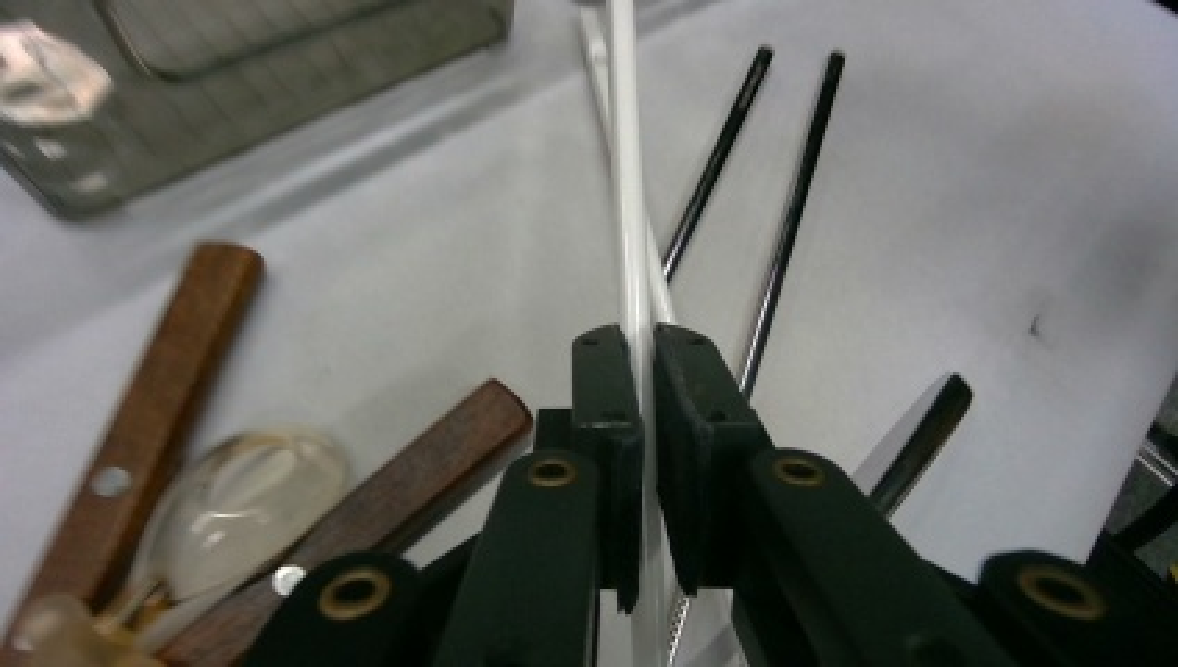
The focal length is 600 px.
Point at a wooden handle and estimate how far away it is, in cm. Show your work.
Location: (123, 479)
Edge pixels: (70, 593), (238, 248)
Apparent size = sqrt((238 - 70)^2 + (593 - 248)^2) = 384 px
Actual size ≈ 7.9 cm
Depth = focal length * actual size / apparent size = 600 * 7.9 / 384 = 12.3 cm
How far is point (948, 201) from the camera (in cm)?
22.4
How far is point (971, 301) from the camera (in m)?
0.204
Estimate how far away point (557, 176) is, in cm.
19.2
